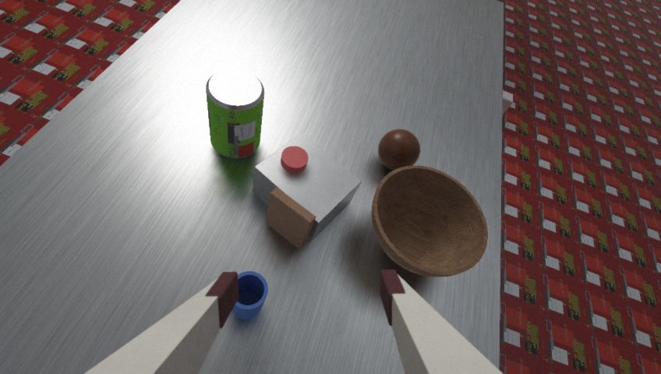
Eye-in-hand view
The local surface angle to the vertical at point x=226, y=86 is 90 deg.
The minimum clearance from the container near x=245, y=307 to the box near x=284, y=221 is 75 mm.
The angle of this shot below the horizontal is 55 deg.
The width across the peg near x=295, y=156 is 35 mm.
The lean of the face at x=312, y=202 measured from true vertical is 90 deg.
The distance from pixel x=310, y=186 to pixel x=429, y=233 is 198 mm.
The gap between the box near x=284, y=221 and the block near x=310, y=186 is 5 mm.
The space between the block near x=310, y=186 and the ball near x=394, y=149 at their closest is 84 mm.
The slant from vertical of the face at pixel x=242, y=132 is 0 deg.
